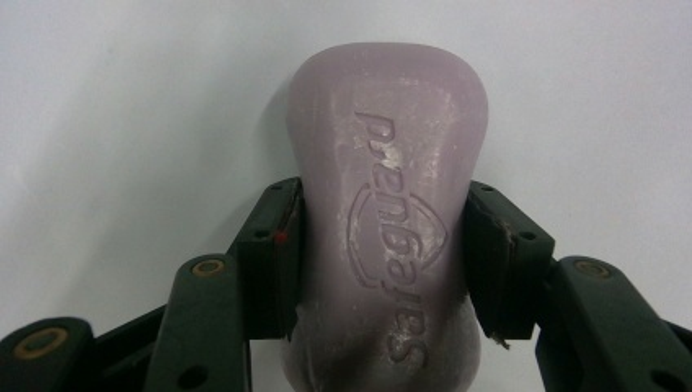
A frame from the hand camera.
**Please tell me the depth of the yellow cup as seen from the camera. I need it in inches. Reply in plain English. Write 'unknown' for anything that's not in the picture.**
unknown

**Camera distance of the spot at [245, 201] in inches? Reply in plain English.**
It's about 4.3 in away.

